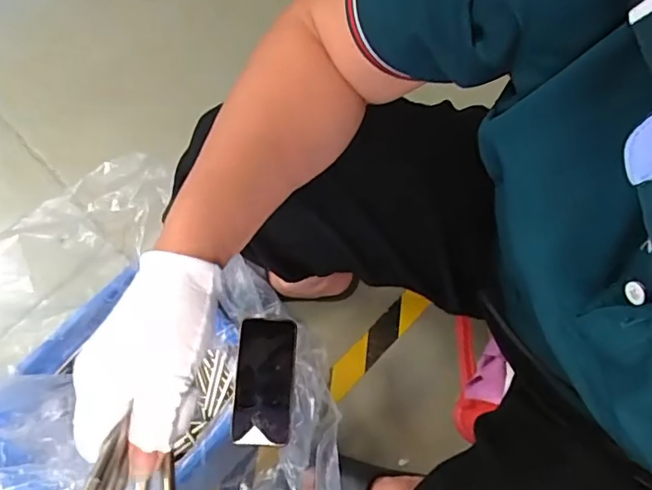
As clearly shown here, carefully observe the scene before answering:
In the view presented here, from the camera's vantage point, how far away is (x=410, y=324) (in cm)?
84.0

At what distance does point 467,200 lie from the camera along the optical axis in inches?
19.38

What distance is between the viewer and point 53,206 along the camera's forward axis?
0.705 meters

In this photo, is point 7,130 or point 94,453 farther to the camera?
point 7,130

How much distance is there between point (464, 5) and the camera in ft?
0.837

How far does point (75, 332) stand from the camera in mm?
728

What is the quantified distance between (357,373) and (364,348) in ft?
0.138

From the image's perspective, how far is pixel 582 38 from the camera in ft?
0.710

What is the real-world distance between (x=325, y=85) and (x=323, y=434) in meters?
0.482

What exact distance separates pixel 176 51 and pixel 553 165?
1159 mm

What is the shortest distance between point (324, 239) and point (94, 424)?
24.3 cm

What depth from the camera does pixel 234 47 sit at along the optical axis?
1.304m

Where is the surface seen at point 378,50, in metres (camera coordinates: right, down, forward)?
(0.033, -0.120, 0.331)

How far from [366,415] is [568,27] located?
680mm

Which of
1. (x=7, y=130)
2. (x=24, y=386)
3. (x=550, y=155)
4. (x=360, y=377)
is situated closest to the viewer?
(x=550, y=155)

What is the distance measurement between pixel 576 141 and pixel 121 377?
25.5cm

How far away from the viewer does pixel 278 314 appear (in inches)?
29.41

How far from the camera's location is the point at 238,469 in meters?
0.755

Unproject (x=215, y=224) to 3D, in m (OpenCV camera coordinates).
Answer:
(-0.068, -0.012, 0.328)

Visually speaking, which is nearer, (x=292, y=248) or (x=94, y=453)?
(x=94, y=453)

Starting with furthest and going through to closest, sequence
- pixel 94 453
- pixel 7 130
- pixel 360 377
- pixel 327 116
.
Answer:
pixel 7 130
pixel 360 377
pixel 327 116
pixel 94 453

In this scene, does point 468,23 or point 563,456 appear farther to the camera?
point 563,456

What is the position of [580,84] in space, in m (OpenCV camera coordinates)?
(0.106, -0.067, 0.223)
